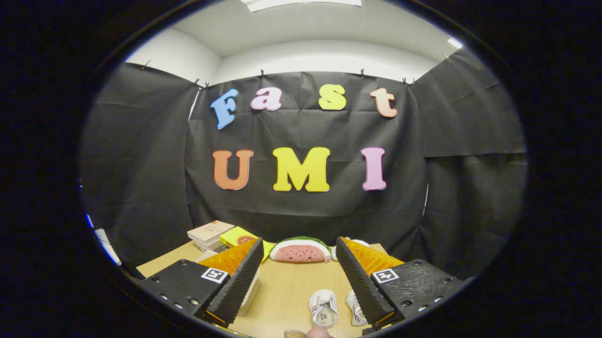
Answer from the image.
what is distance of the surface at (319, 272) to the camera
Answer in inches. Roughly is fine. 21 in from the camera.
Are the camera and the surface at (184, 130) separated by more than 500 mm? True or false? true
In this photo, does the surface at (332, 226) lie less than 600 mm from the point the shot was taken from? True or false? false
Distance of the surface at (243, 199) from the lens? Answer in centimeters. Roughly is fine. About 95 cm from the camera.
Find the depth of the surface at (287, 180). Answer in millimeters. About 944 mm.
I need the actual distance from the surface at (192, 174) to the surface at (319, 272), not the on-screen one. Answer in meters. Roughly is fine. Roughly 1.13 m.
